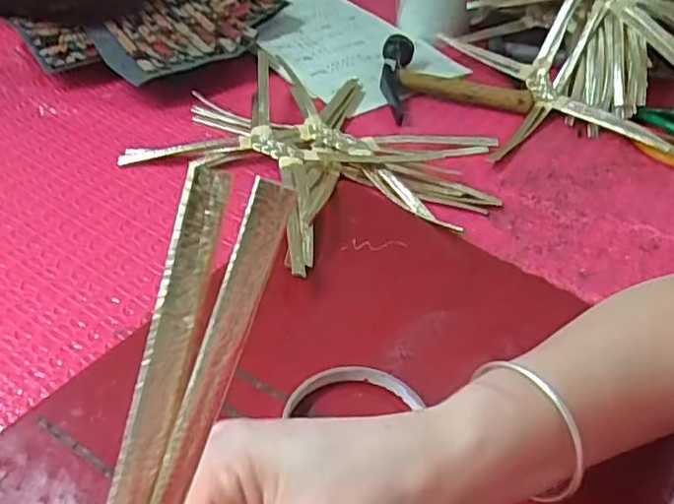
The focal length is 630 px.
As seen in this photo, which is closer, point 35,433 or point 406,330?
point 35,433

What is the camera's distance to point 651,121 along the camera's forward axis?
62.4cm

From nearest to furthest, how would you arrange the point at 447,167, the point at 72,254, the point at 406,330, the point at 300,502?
the point at 300,502 < the point at 406,330 < the point at 72,254 < the point at 447,167

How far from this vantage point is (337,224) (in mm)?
450

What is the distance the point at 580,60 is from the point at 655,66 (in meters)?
0.094

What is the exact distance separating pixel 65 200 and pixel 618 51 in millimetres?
533

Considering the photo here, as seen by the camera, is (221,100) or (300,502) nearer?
(300,502)

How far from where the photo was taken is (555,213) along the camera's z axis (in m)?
0.524

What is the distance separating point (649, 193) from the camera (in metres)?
0.555

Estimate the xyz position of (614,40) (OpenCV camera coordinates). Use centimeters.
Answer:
(27.6, -21.0, 62.3)

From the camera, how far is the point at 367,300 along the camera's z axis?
0.406 meters

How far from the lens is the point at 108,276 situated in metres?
0.429

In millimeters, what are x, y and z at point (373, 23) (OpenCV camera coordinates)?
(47, -294, 802)

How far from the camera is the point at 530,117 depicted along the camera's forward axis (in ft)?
2.026

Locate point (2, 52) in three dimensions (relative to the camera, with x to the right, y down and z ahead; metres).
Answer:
(-0.312, -0.186, 0.583)

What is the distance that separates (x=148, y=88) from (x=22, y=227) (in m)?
0.200

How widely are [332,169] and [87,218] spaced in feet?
0.639

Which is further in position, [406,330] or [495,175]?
[495,175]

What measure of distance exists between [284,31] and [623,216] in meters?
0.428

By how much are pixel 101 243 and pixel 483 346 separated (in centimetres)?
27.5

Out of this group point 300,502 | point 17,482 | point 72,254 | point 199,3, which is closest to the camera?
point 300,502

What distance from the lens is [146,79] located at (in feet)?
1.926

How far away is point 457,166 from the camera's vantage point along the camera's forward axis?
1.803ft
